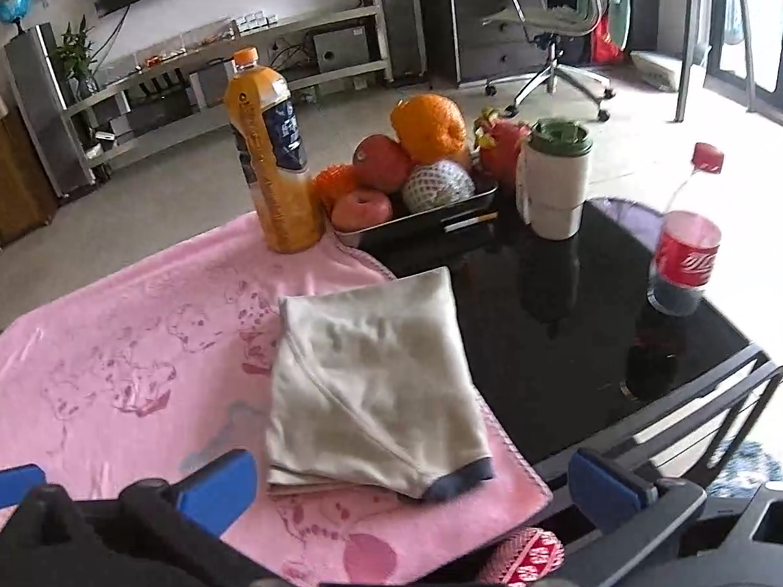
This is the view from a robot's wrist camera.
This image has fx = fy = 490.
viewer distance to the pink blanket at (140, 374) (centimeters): 54
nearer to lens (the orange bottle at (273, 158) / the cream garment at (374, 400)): cream garment
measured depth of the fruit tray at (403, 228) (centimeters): 64
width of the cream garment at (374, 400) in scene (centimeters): 19
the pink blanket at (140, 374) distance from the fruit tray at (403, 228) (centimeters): 40
